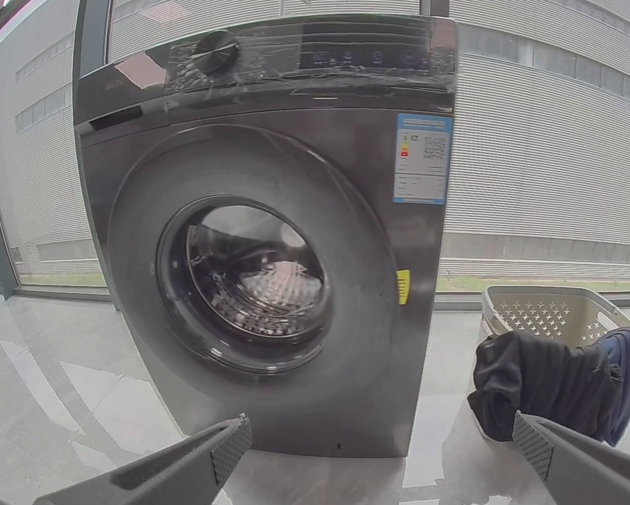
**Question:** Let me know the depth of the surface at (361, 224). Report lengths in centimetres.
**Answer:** It's about 35.2 cm away.

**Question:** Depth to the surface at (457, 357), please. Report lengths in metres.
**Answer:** The camera is 0.856 m from the surface at (457, 357).

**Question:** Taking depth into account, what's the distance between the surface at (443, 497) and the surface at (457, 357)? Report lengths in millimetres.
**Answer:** My estimate is 513 mm.

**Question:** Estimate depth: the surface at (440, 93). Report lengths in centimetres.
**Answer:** It's about 28.3 cm away.

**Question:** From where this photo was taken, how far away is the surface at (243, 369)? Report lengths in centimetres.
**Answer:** Approximately 49.8 cm.

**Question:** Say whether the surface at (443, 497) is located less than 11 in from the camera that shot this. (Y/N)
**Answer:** N

